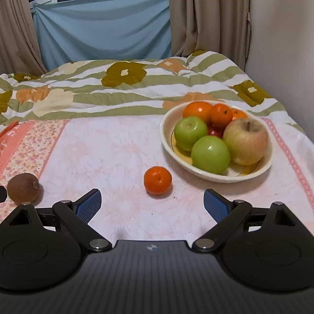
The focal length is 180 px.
The real-world width of the loose mandarin near (157, 180) is close to 3.6 centimeters.
The distance between the lens and the pale apple near (245, 142) is 21.9 centimeters.
The flowered quilt near (105, 89) sits 84.6 centimeters from the camera.
Comparing the loose mandarin near (157, 180) and the blue cloth near (103, 31), the more distant object is the blue cloth.
